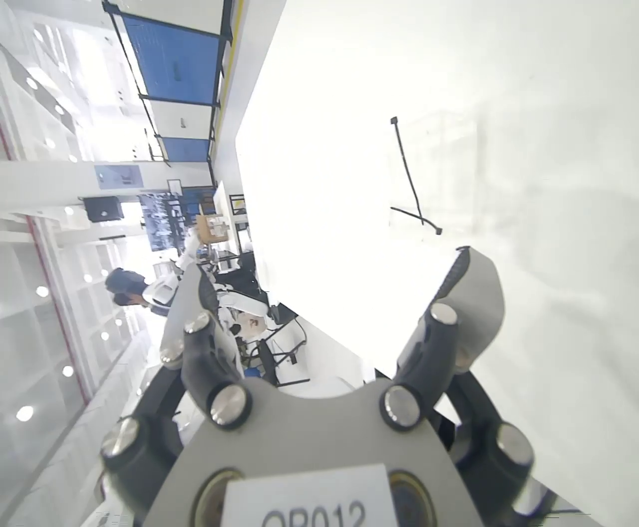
what is distance of the surface at <418, 463> to the camera
[A] 0.03 m [B] 0.05 m
Answer: [B] 0.05 m
Is the surface at <79, 281> farther from the camera than the surface at <450, 348>, or is it the other way around?
[A] the surface at <450, 348> [B] the surface at <79, 281>
Answer: [B] the surface at <79, 281>
Depth order question: does the surface at <135, 139> come after the surface at <114, 59> going away from the camera?
[A] Yes [B] No
Answer: [A] Yes
how far is the surface at <161, 85> from the surface at <520, 115> in real life
[A] 2.22 m [B] 3.97 m
Answer: [B] 3.97 m
